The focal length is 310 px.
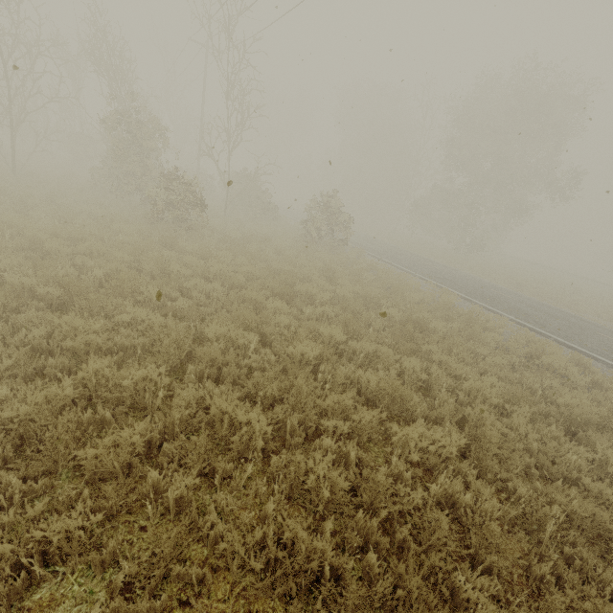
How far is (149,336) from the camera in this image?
5.33 metres

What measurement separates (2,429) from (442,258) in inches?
1153

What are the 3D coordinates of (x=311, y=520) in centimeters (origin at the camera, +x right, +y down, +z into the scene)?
(5, 218, 313)

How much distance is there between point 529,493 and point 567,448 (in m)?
1.78

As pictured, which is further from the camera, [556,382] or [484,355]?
[484,355]

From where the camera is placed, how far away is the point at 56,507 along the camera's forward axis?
2930 mm

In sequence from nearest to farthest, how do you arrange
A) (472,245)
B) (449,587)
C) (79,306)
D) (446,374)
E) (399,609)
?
(399,609), (449,587), (79,306), (446,374), (472,245)

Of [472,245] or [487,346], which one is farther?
[472,245]

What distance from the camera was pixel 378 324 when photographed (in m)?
8.60

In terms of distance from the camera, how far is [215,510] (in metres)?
3.31

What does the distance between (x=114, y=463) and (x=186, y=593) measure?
4.64 feet

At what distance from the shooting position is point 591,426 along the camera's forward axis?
234 inches

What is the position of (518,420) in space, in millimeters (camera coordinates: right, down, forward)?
(3723, 1992, 5379)

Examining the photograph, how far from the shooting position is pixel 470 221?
88.4 ft

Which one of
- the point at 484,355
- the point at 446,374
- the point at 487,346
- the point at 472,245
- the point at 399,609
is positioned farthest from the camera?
the point at 472,245

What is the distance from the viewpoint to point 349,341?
280 inches

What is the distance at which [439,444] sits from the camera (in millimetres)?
4305

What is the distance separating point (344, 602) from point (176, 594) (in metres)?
1.42

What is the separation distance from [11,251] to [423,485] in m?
9.90

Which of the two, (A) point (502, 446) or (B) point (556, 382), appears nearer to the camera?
(A) point (502, 446)

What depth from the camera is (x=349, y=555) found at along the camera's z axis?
3203 mm

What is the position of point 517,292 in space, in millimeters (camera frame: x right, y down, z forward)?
(13028, -857, 18906)
